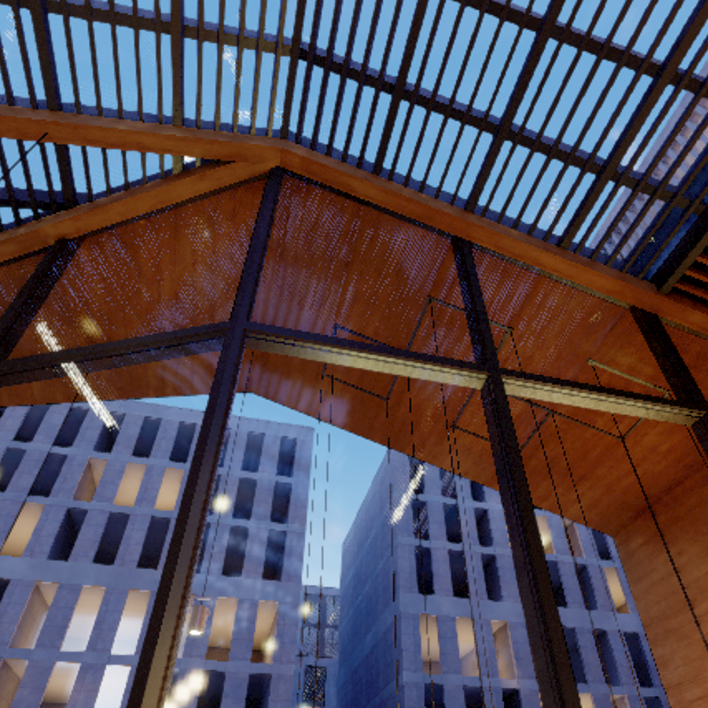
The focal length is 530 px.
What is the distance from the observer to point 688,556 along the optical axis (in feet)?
21.9

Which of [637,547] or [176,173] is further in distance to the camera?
[637,547]

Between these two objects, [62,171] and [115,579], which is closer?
[62,171]

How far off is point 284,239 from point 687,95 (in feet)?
77.1

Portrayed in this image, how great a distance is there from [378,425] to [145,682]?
613 cm

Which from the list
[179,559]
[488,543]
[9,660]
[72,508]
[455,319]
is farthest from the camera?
[488,543]

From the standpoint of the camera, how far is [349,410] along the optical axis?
8.20m

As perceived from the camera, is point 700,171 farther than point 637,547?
No

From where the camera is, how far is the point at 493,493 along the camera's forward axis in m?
33.1

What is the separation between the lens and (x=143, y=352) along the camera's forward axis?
13.2 ft

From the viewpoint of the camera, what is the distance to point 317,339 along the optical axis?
13.0ft

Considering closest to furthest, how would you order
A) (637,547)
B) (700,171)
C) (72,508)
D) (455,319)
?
(700,171), (455,319), (637,547), (72,508)

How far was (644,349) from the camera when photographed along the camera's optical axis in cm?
602

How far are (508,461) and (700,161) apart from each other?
3326 millimetres

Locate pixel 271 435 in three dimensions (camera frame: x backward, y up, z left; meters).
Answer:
(-32.50, -5.04, 5.03)

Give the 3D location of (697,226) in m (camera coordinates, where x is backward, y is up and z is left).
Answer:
(-5.00, 1.20, -3.27)

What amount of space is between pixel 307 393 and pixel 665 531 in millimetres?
5529

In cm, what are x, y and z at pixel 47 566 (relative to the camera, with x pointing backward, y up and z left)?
(-2450, -985, 1412)

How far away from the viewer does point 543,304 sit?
6.07m

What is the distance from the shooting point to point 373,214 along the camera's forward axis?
6044 millimetres

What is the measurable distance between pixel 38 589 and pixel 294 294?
25123mm

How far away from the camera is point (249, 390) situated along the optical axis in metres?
8.61

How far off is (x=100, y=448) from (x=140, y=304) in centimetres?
2734
